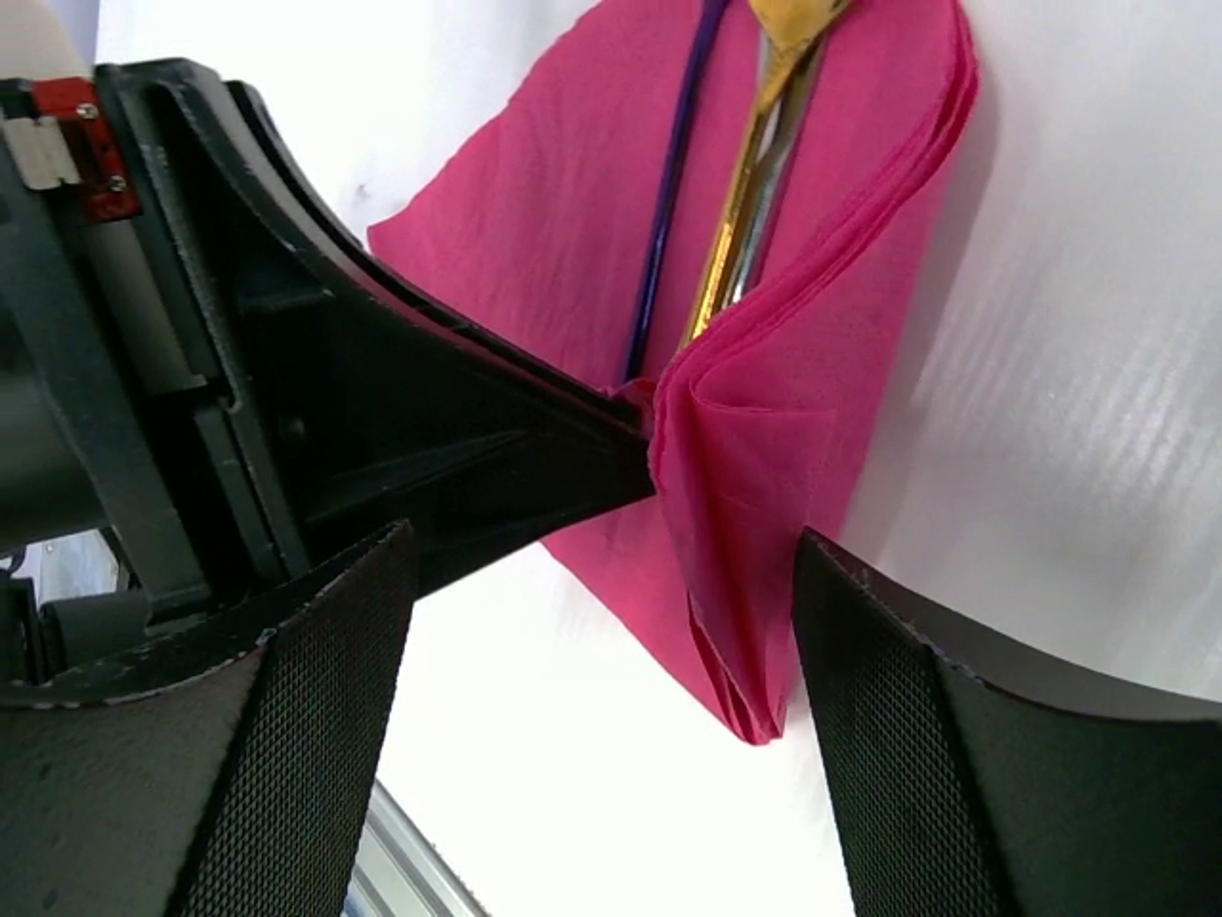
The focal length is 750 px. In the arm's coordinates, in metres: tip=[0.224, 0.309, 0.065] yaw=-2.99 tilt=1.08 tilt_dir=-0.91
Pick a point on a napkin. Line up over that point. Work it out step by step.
Napkin: at (527, 234)
Where the gripper would land: (738, 532)
Error right in the picture ≈ -0.074 m
Error up in the picture ≈ 0.088 m
Picture right, in the arm's axes = (cos(yaw), sin(yaw)) = (cos(-2.99), sin(-2.99)) = (-0.989, -0.151)
Picture up, in the arm's axes = (-sin(yaw), cos(yaw)) = (0.151, -0.989)
Move = error right × picture right + error up × picture up = -0.074 × (-0.989, -0.151) + 0.088 × (0.151, -0.989) = (0.086, -0.076) m
Target = tip + move = (0.224, 0.309) + (0.086, -0.076) = (0.310, 0.233) m
Distance to move = √(0.086² + (-0.076)²) = 0.115 m
Lined up to begin with (within 0.02 m)? 0.115 ≥ 0.02, so no
